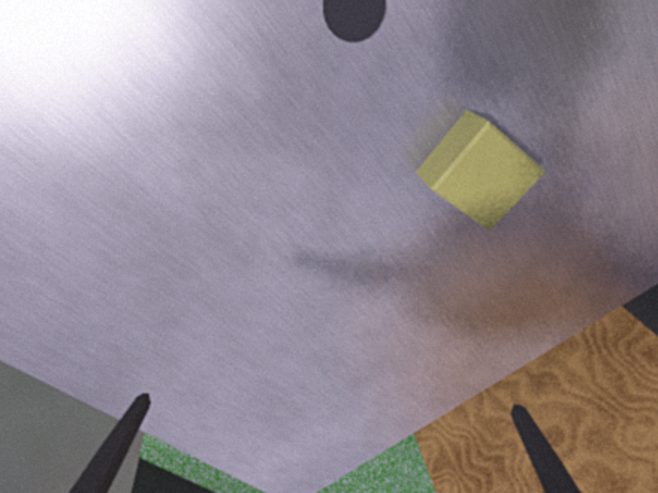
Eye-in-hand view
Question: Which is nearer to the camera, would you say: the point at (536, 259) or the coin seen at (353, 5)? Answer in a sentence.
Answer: In this photo, of the point at (536, 259) and the coin seen at (353, 5), the one closer to the camera is the coin seen at (353, 5).

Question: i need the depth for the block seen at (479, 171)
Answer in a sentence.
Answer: In this image, the depth of the block seen at (479, 171) is roughly 187 mm.

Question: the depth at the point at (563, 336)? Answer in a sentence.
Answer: From the lens, the point at (563, 336) is about 285 mm away.

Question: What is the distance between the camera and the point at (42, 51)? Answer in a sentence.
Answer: From the viewpoint of this photo, the point at (42, 51) is 159 mm away.

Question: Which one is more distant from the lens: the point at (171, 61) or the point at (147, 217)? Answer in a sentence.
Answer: Of the point at (171, 61) and the point at (147, 217), the one farther from the camera is the point at (147, 217).

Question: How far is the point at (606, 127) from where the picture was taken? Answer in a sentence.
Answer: From where the picture was taken, the point at (606, 127) is about 213 mm away.

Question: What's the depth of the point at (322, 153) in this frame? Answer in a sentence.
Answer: The camera is separated from the point at (322, 153) by 196 mm.

